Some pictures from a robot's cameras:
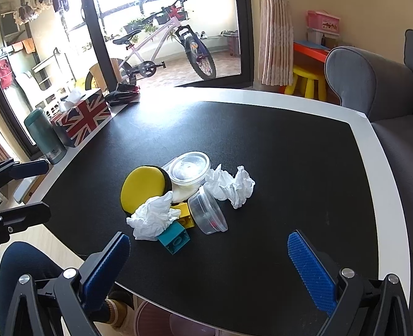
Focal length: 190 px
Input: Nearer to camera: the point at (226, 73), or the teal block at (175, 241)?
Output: The teal block at (175, 241)
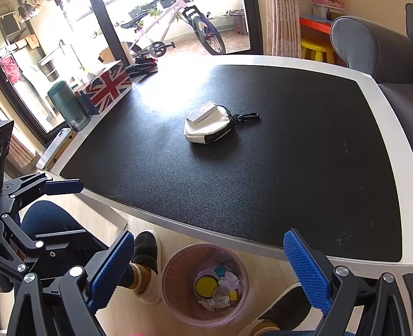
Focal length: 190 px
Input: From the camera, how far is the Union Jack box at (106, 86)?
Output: 46.5 cm
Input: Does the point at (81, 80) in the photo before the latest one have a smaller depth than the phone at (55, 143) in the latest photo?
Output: No
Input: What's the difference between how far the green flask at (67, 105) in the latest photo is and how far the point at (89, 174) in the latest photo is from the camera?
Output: 7.5 cm
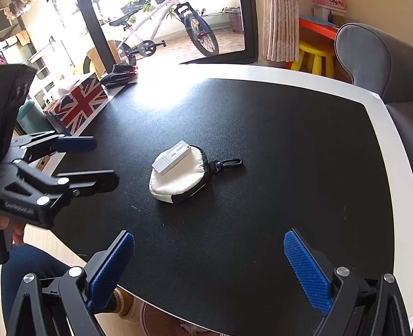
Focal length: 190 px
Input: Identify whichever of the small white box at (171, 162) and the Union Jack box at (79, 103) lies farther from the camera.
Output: The Union Jack box
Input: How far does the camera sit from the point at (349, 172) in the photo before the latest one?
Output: 20.8 cm
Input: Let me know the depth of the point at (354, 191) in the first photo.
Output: 23.6 cm
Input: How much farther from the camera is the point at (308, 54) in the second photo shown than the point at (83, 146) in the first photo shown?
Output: 67.9 cm
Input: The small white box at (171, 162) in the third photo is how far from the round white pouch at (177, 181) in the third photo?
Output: 2.9 cm
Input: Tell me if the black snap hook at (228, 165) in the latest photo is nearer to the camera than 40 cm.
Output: Yes
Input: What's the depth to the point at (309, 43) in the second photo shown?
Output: 98.7 cm
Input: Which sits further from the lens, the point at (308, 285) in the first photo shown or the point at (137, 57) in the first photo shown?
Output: The point at (137, 57) in the first photo shown
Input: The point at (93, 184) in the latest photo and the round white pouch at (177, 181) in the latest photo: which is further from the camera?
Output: The round white pouch at (177, 181) in the latest photo
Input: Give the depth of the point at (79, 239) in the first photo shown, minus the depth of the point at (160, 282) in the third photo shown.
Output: 6.1 cm
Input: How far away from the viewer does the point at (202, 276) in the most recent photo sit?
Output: 17.6 cm
